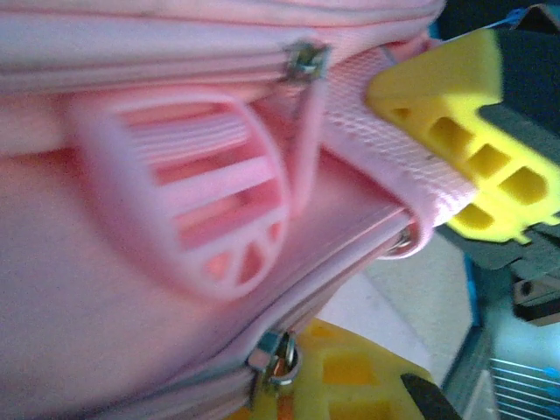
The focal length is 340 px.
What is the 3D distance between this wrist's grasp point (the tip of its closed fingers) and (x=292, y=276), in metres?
0.025

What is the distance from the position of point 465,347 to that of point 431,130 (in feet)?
1.853

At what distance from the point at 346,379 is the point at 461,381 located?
1.788 feet

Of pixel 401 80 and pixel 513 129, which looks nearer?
pixel 513 129

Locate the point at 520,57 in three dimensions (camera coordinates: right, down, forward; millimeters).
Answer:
(66, -42, 93)

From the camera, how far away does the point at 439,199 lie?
0.290ft

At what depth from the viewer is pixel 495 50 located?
0.093 metres

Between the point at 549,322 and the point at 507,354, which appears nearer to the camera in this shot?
the point at 549,322

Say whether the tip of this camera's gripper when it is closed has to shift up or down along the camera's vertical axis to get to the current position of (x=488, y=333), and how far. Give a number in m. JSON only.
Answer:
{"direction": "down", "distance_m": 0.183}

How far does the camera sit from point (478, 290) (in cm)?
57.5

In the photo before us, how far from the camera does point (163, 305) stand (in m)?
0.065

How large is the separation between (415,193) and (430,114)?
25 mm

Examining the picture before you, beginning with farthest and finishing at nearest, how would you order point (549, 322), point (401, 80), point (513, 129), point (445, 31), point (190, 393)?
point (445, 31), point (549, 322), point (401, 80), point (513, 129), point (190, 393)

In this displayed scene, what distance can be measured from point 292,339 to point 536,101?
8.3 centimetres

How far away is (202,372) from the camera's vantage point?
0.063 m

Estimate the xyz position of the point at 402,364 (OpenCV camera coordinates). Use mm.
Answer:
(24, 30, 66)

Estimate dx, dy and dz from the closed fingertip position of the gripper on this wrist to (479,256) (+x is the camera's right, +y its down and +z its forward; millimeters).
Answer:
(67, -18, 22)

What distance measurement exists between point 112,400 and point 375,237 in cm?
6.4

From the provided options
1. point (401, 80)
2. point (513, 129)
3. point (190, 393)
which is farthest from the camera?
point (401, 80)

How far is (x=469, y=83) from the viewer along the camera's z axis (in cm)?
8.7

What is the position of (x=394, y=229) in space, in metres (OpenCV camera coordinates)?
(0.029, 0.005, 0.085)

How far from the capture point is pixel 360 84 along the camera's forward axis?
0.364 feet

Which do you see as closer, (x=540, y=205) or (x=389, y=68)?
(x=540, y=205)

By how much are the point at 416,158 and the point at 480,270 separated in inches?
22.31

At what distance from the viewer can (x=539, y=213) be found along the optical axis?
0.091 m

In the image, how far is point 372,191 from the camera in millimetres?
91

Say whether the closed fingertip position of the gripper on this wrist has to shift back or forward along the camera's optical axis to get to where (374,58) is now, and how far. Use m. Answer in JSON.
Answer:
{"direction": "forward", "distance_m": 0.026}
